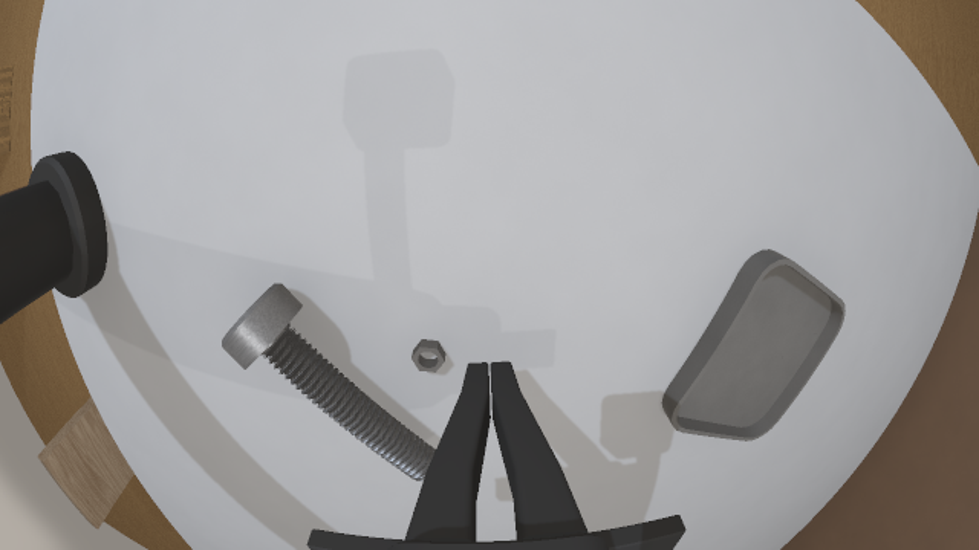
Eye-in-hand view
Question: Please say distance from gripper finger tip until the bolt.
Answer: 7.0 centimetres.

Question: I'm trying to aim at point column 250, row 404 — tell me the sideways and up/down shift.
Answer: 13.8 centimetres to the left; 4.0 centimetres down.

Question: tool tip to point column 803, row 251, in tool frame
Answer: 17.3 centimetres to the right; 4.9 centimetres up; 2.2 centimetres forward.

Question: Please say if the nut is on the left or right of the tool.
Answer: Left.

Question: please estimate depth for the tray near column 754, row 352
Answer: 17.2 centimetres.

